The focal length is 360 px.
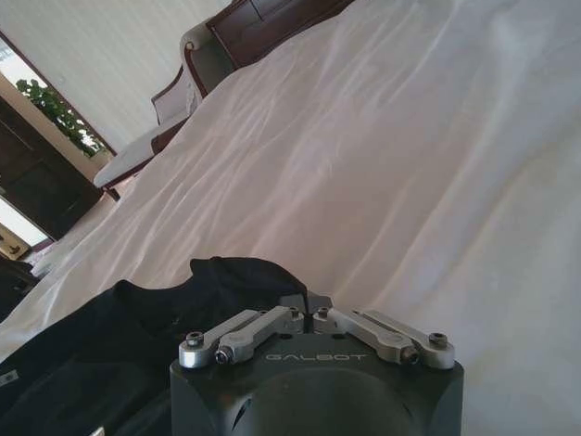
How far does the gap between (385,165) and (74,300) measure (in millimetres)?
513

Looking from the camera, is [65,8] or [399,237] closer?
[399,237]

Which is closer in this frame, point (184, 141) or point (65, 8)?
point (184, 141)

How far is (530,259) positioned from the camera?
0.213m

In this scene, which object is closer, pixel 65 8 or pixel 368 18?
pixel 368 18

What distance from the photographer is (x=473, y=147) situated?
1.034 feet

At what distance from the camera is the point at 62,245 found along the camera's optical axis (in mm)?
3922

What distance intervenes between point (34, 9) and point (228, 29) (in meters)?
2.100

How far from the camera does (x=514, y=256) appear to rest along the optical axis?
0.221 meters

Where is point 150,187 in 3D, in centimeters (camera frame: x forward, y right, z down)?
(81.1, -31.5, -6.8)

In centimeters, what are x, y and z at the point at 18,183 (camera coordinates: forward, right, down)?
(407.8, -311.0, -39.8)

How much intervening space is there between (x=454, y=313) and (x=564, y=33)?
31.2 cm

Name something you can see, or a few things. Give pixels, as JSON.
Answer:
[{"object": "dark cloth", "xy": [132, 336]}]

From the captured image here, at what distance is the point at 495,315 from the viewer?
0.203 metres

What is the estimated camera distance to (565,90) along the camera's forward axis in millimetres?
295

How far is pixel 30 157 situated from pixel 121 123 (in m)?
1.272

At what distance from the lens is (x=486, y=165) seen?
11.39 inches

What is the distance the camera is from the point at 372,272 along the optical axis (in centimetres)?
28.1
